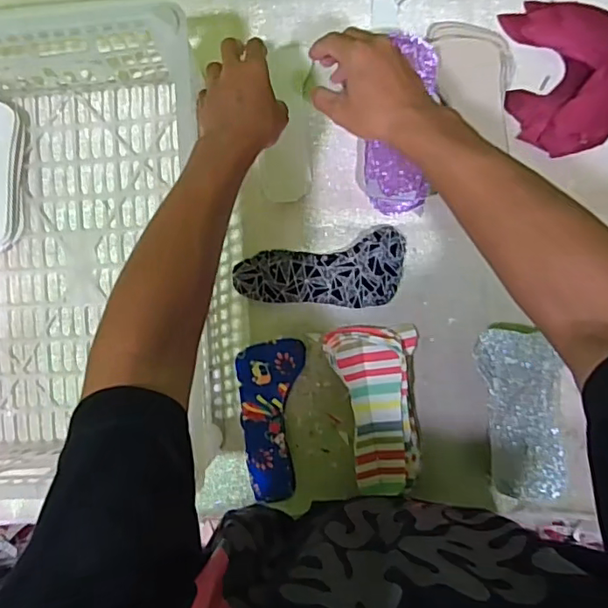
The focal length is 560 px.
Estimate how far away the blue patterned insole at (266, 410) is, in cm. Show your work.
Edge pixels: (269, 341), (269, 503)
Real size ≈ 18.4 cm
Apparent size = 503 - 341 = 162 px
Depth = focal length * real size / apparent size = 560 * 18.4 / 162 = 63.6 cm
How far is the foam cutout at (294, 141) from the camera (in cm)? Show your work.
Edge pixels: (287, 44), (285, 204)
Real size ≈ 17.6 cm
Apparent size = sqrt((287 - 285)^2 + (204 - 44)^2) = 160 px
Depth = focal length * real size / apparent size = 560 * 17.6 / 160 = 61.6 cm
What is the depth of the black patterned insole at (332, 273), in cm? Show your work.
Edge pixels: (233, 286), (406, 249)
Real size ≈ 19.7 cm
Apparent size = sqrt((406 - 233)^2 + (286 - 249)^2) = 177 px
Depth = focal length * real size / apparent size = 560 * 19.7 / 177 = 62.3 cm
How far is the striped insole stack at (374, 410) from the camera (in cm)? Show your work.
Edge pixels: (370, 325), (371, 495)
Real size ≈ 18.4 cm
Apparent size = sqrt((371 - 370)^2 + (495 - 325)^2) = 170 px
Depth = focal length * real size / apparent size = 560 * 18.4 / 170 = 60.6 cm
